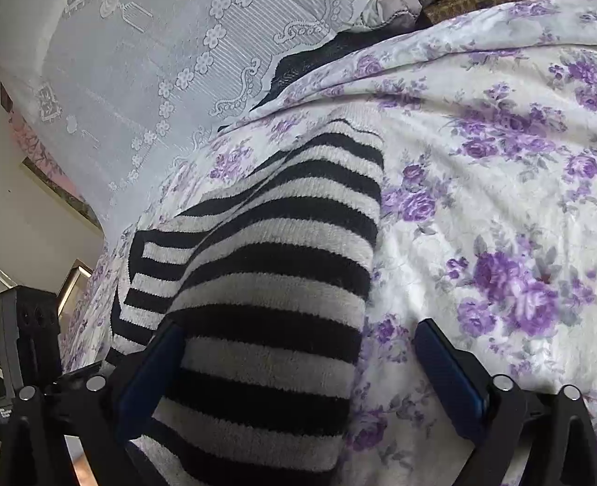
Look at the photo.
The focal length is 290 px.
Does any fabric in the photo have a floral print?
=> Yes, it does.
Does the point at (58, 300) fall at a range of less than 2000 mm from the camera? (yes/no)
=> yes
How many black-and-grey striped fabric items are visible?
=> One
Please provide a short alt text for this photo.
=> Striped knitted item on floral fabric between gripper fingers
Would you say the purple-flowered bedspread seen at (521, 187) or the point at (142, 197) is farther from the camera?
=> point at (142, 197)
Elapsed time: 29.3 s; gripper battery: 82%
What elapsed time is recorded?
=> 29.3 s
